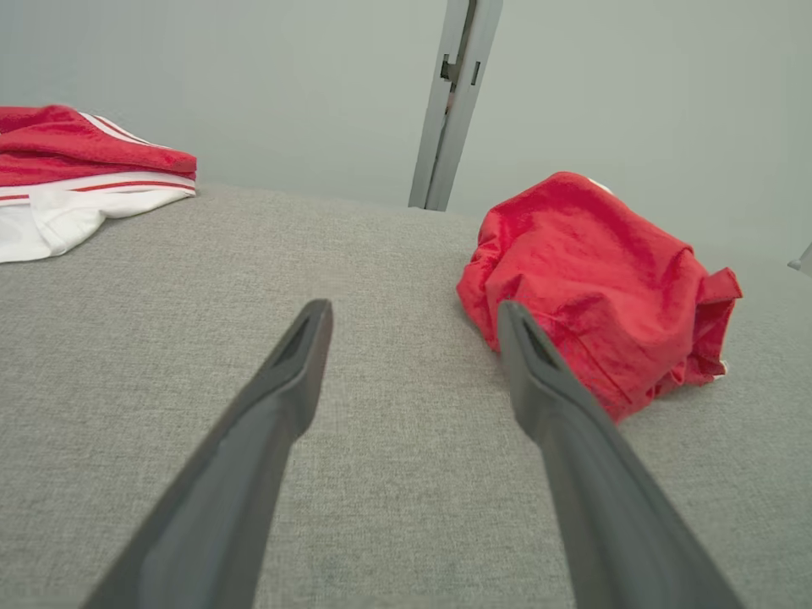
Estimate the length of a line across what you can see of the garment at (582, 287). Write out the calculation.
Physical size ≈ 18.5 cm
Edge pixels: (480, 228), (725, 371)
Apparent size = √((725 − 480)² + (371 − 228)²) = 284 px
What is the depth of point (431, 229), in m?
0.416
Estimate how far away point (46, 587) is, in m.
0.139
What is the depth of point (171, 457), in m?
0.182
